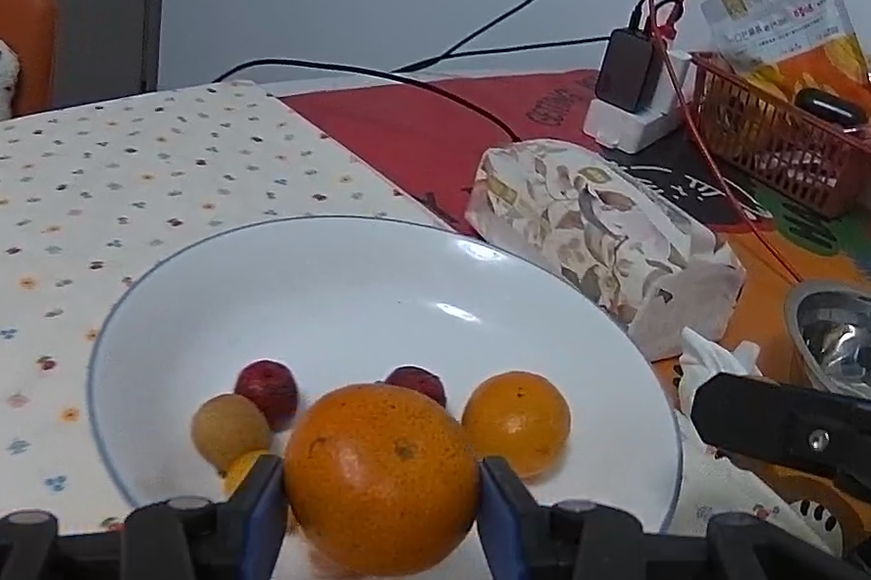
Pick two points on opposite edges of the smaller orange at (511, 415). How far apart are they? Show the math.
True size ≈ 3.8 cm
Edges: (472, 393), (566, 447)
Apparent size = √((566 − 472)² + (447 − 393)²) = 108 px
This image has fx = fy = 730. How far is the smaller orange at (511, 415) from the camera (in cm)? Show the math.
Depth = focal length × true size ÷ apparent size = 730 × 3.8 ÷ 108 = 25.7 cm
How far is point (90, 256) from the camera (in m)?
0.34
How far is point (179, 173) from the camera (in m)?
0.42
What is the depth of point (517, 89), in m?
0.68
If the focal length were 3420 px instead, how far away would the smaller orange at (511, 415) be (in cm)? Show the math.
Depth = focal length × true size ÷ apparent size = 3420 × 3.8 ÷ 108 = 120.3 cm
